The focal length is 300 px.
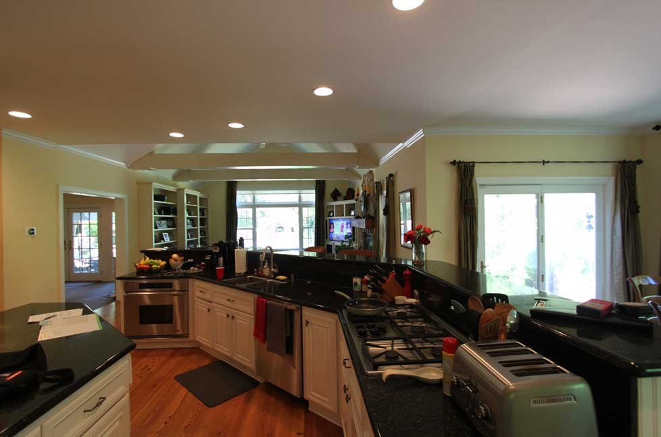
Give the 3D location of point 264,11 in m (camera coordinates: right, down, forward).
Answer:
(-0.31, -0.99, 1.45)

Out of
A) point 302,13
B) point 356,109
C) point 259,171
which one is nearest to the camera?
point 302,13

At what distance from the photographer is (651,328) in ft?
2.96

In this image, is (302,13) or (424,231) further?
(424,231)

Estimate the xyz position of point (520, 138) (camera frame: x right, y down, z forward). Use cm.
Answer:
(218, -92, 349)

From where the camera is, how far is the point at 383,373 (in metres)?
1.20

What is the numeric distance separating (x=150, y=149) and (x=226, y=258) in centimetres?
296

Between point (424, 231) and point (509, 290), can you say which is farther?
point (424, 231)

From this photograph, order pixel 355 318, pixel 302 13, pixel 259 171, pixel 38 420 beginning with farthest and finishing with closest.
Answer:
1. pixel 259 171
2. pixel 355 318
3. pixel 302 13
4. pixel 38 420

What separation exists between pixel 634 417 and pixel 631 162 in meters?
4.01

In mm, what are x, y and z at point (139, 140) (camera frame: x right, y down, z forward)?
(-2346, -955, 3738)

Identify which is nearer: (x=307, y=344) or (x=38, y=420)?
(x=38, y=420)

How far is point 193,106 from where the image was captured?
8.73ft

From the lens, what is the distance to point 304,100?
2.58 meters

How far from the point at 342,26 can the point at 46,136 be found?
3.92 metres

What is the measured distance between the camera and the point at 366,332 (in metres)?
1.63

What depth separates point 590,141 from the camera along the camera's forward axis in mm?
3535

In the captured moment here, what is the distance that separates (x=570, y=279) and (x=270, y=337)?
3.58 m

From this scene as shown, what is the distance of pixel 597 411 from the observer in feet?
2.80

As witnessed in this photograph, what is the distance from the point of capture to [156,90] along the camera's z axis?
7.63 feet

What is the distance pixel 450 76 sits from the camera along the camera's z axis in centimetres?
218

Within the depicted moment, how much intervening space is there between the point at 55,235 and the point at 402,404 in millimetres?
4874

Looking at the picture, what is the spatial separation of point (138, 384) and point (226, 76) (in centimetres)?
282
